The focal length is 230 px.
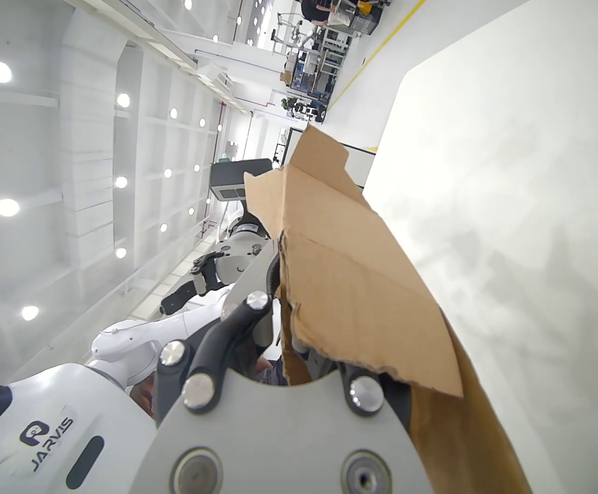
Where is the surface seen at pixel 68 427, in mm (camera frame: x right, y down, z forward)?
(-312, 274, 273)

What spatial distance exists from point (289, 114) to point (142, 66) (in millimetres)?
3395

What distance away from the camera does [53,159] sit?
325.7 centimetres

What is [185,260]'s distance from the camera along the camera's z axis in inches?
260.46

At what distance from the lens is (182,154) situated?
6.02 meters

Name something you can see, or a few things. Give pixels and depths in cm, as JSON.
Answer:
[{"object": "board", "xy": [345, 281], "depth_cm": 7.6}]

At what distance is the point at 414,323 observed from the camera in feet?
0.24

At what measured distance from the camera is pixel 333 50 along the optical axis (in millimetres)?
4589

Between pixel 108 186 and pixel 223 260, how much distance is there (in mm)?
5328

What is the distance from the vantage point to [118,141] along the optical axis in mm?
4278

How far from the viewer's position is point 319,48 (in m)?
4.65

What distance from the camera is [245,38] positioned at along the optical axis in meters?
5.80

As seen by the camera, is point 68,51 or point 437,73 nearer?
point 437,73

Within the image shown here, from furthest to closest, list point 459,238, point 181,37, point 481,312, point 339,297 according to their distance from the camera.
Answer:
point 181,37, point 459,238, point 481,312, point 339,297

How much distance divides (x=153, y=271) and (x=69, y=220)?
233.5cm

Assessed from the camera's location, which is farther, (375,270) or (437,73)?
(437,73)

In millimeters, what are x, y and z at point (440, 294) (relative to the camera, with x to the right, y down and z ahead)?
(183, 73, 259)

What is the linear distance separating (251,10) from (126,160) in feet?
16.84
